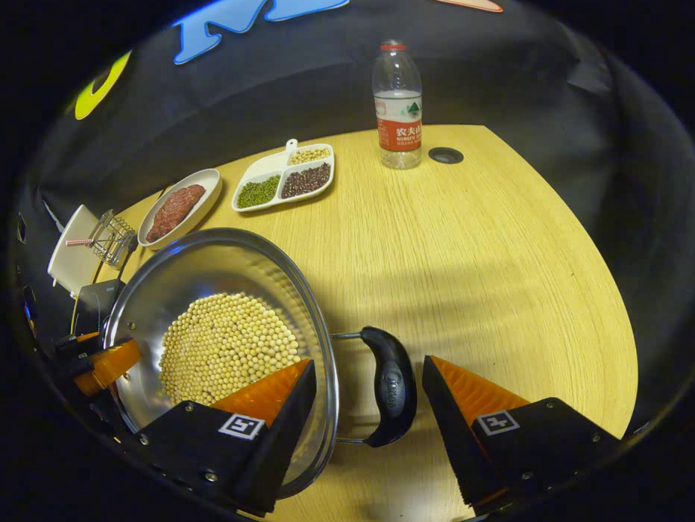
Which of the two, pixel <406, 226> or pixel <532, 337>, is further from the camera? Use a full sentence.
From the camera's viewpoint, the farther of pixel <406, 226> and pixel <532, 337> is pixel <406, 226>.

Compared with pixel <503, 208>, is pixel <168, 196> farther from the camera?
Yes

I need the depth offset of pixel <479, 116> relative to pixel <435, 339>, please. Answer in m. Use a full sentence.
Subtracting the depth of pixel <435, 339> from that of pixel <479, 116> gives 0.179 meters.

How much distance separates the camera from pixel <210, 124>? Answer in m. Use a full sentence.
From the viewpoint of this photo, pixel <210, 124> is 0.356 meters away.

